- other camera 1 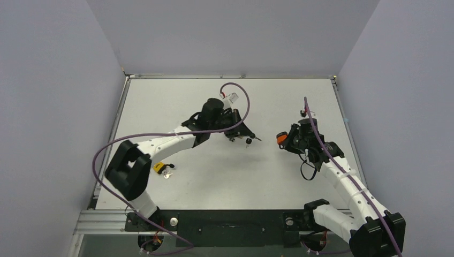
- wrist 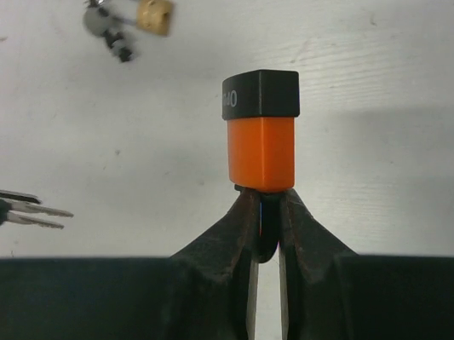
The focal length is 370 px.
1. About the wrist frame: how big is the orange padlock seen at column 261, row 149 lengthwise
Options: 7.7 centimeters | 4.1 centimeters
4.1 centimeters
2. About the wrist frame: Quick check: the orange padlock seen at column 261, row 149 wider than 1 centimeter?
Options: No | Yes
Yes
